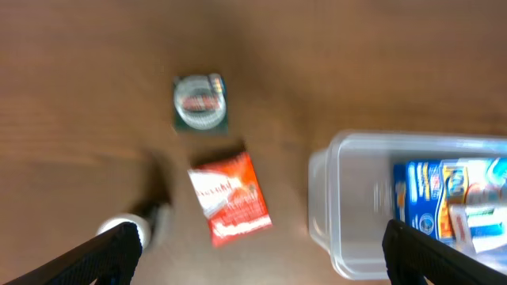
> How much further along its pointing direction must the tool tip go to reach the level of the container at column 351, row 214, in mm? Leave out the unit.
186
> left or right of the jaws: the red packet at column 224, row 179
left
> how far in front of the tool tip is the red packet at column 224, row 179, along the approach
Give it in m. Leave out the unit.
0.166
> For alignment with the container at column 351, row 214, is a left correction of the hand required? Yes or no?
no
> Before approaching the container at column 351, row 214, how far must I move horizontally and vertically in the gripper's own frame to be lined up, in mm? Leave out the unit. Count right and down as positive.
124, 157
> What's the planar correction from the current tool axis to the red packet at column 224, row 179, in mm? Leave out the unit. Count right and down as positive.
-34, 88
